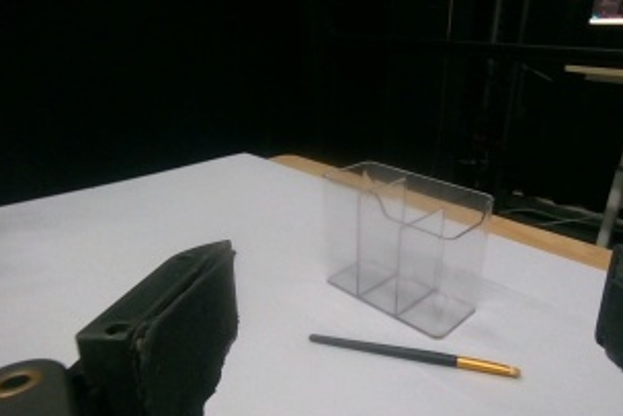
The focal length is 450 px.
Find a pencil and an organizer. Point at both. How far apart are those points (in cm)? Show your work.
Pencil: pixel (412, 353), depth ≈ 32.0 cm
Organizer: pixel (435, 251), depth ≈ 31.0 cm
Difference across the image ≈ 7.5 cm
Depth difference = 32.0 - 31.0 = 1.0 cm
Total distance = √(difference across the image² + depth difference²) = √(7.5² + 1.0²) = 7.6 cm
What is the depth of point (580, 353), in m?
0.332
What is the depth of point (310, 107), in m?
1.705
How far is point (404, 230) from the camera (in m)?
0.323
